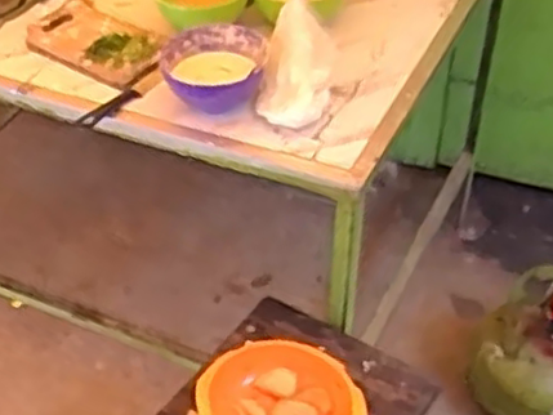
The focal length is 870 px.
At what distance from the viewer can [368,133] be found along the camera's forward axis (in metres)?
1.212

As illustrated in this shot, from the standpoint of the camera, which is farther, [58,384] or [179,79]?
[58,384]

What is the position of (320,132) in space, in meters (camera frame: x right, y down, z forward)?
(0.057, -0.102, 1.211)

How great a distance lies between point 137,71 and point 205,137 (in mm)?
160

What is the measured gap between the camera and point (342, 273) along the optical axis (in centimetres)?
124.1

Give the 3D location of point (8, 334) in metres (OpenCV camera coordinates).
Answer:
(-0.607, 0.286, 1.894)

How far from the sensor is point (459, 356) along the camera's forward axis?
190.8cm

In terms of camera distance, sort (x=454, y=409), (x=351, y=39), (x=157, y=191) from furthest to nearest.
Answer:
1. (x=157, y=191)
2. (x=454, y=409)
3. (x=351, y=39)

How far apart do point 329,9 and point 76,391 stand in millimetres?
904

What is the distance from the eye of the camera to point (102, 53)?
1.322 m

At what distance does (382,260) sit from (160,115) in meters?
0.952

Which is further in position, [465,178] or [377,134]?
[465,178]

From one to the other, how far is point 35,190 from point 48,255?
22.8cm

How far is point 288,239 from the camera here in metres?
2.072

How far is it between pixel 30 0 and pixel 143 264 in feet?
2.503

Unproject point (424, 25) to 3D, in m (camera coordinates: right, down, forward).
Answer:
(0.227, -0.284, 1.423)

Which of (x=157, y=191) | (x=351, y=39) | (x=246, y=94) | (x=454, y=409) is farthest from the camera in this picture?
(x=157, y=191)

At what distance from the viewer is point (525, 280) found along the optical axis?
171.6 cm

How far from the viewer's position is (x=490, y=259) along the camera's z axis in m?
2.046

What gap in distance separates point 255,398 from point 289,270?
89.9 centimetres

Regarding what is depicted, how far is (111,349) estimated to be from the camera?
1815 millimetres

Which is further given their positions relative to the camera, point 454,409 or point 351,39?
point 454,409

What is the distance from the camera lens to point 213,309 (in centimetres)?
202.8
